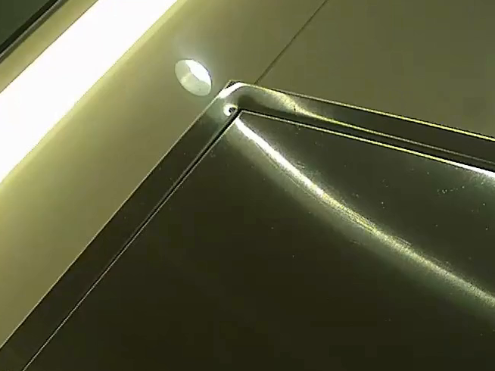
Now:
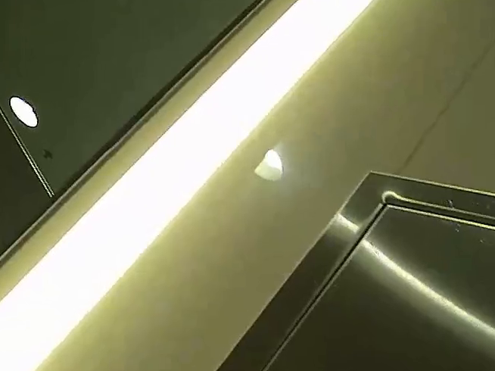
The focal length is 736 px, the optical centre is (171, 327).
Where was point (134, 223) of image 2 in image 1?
[24, 123]
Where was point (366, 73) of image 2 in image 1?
out of view
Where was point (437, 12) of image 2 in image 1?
out of view
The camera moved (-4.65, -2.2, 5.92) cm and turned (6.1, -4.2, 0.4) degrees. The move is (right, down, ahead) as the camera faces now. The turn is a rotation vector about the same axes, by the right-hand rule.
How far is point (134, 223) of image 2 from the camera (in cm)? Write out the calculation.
Same point in image 1: (24, 123)
Lens distortion: small
Without the rotation = (24, 123) rotated by (-6.1, 4.2, -0.4) degrees = (81, 208)
Disparity in x = 81 − 134 = -53 px
Pixels from centre = 81 − 171 = -90 px
Depth = (focal length × move right − pixels from centre × move ahead) ÷ disparity = (736 × (-4.65) − (-90) × 5.92) ÷ (-53) = (-3422.4 − (-532.8)) ÷ (-53) = -2889.6 ÷ (-53) = 54.5 cm
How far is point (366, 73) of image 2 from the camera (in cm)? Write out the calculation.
Same point in image 1: out of view, so can't triangulate
Depth by eye ≈ 57.1 cm
